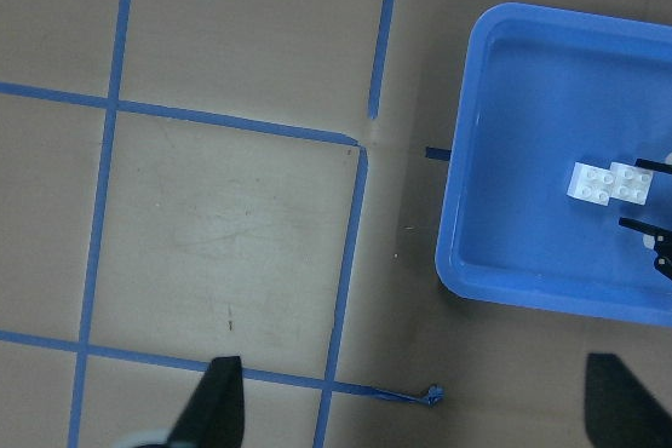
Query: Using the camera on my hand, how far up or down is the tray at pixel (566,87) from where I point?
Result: up: 0.086 m
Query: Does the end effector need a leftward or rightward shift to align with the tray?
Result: right
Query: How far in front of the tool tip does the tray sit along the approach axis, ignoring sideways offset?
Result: 0.370 m
